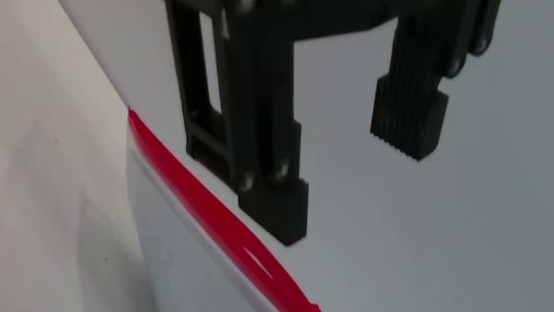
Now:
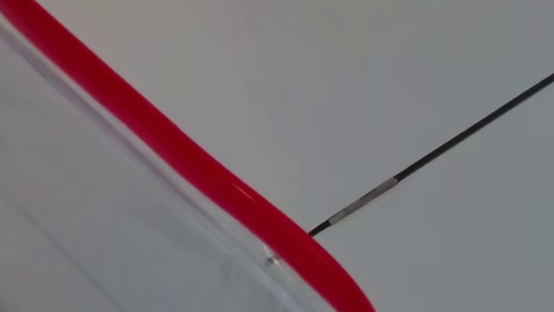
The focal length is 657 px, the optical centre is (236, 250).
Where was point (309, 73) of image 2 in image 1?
[464, 215]
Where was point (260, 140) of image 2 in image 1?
[411, 271]
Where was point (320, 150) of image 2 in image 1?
[472, 285]
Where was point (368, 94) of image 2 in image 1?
[523, 238]
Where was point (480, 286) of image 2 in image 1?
out of view
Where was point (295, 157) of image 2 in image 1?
[446, 290]
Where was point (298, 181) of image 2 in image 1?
out of view
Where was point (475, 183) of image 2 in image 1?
out of view
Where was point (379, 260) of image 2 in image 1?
out of view
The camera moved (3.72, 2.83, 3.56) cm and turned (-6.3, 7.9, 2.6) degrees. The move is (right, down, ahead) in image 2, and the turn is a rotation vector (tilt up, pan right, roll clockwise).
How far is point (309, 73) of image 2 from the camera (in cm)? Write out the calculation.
Same point in image 1: (464, 215)
Lens distortion: small
Without the rotation = (464, 215) rotated by (6.3, -7.9, -2.6) degrees = (365, 136)
Parallax in y = 136 − 73 = 63 px
Pixels from centre = 136 − 250 = -114 px
Depth = (focal length × move down − pixels from centre × move ahead) / parallax = (657 × 2.83 − (-114) × 3.56) / 63 = (1859.31 − (-405.84)) / 63 = 2265.15 / 63 = 36.0 cm
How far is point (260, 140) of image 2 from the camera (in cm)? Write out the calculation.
Same point in image 1: (411, 271)
Lens distortion: small
Without the rotation = (411, 271) rotated by (6.3, -7.9, -2.6) degrees = (316, 193)
Parallax in x = 316 − 260 = 56 px
Pixels from centre = 316 − 236 = 80 px
Depth = (focal length × move right − pixels from centre × move ahead) / parallax = (657 × 3.72 − 80 × 3.56) / 56 = (2444.04 − 284.8) / 56 = 2159.24 / 56 = 38.6 cm
